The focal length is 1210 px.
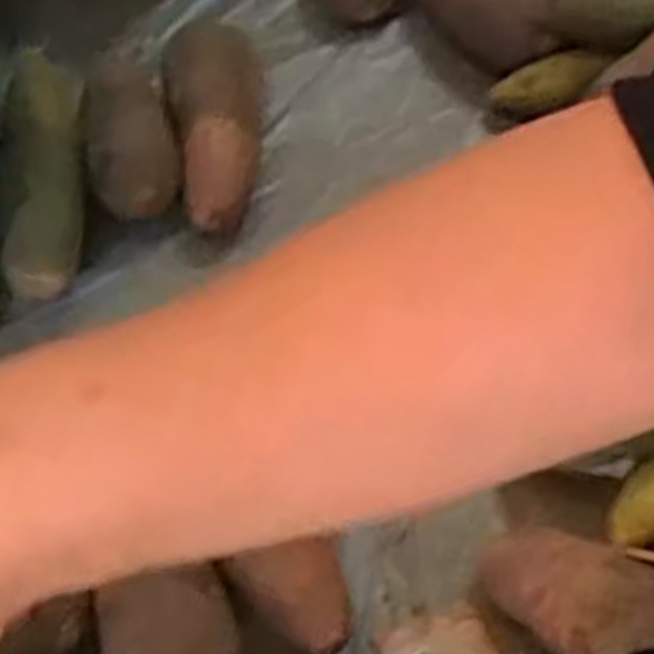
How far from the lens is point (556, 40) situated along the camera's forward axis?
0.93 m

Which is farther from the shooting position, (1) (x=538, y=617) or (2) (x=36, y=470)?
(1) (x=538, y=617)

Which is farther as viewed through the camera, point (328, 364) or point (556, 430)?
point (556, 430)

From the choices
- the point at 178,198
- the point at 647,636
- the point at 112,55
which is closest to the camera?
the point at 647,636

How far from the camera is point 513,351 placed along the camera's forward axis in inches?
9.82

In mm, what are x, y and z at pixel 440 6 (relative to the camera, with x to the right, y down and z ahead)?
(92, -258, 985)

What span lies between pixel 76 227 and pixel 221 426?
2.089 ft

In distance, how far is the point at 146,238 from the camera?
0.86 metres

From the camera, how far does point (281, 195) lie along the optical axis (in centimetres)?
91.4

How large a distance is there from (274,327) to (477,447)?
54 millimetres

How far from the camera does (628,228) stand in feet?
0.81

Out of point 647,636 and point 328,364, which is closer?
point 328,364

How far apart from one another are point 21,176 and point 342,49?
0.988ft

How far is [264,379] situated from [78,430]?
0.04 meters

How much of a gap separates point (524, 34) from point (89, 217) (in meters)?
0.36

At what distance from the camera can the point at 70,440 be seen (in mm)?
225

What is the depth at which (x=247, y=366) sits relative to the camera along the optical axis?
24.0 cm

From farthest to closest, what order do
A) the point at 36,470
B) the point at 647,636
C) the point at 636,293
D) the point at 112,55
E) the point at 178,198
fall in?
1. the point at 112,55
2. the point at 178,198
3. the point at 647,636
4. the point at 636,293
5. the point at 36,470

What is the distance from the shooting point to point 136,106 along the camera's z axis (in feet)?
2.91

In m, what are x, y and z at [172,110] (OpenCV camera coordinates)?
(-0.111, -0.156, 0.885)

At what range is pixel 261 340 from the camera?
0.801 ft

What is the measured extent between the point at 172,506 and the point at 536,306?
8.5 cm

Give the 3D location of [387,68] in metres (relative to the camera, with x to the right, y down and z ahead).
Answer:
(0.049, -0.208, 0.987)
